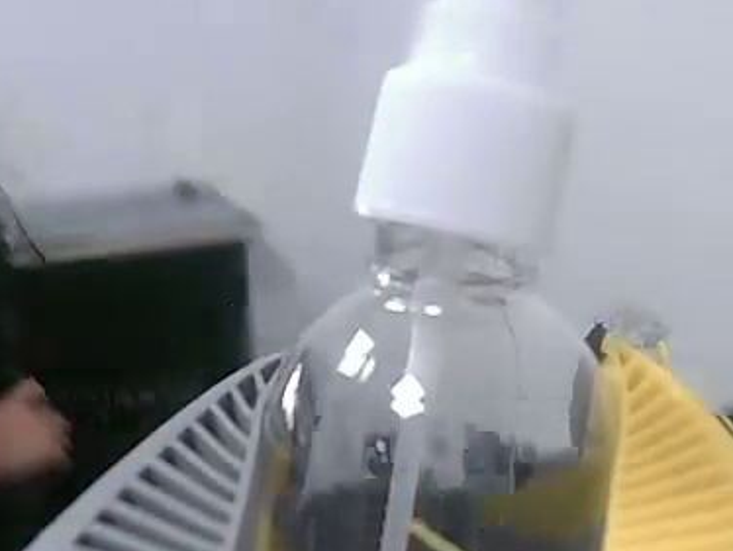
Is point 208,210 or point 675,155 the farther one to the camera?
point 208,210

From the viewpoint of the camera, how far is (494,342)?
10.9cm

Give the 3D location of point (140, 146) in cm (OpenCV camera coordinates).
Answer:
(-54.1, -31.2, 216.0)

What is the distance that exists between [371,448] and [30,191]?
2193mm

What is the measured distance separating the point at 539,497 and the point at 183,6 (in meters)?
2.138

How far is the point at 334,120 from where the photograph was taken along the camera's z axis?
1778mm

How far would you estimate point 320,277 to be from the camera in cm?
190.7

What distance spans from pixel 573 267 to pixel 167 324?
109.2cm

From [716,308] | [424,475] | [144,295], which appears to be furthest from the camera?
[144,295]

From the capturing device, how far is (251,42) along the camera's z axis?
2023mm

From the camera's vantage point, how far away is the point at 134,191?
7.138ft

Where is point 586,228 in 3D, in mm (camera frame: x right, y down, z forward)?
(279, -59, 1108)

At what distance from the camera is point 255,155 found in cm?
210.4

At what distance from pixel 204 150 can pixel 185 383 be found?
23.30 inches

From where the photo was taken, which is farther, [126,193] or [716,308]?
[126,193]

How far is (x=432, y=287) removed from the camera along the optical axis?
11.1cm

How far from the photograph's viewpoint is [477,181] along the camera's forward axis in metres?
0.105

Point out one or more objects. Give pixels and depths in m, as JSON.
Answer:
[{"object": "bottle", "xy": [434, 399], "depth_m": 0.106}]
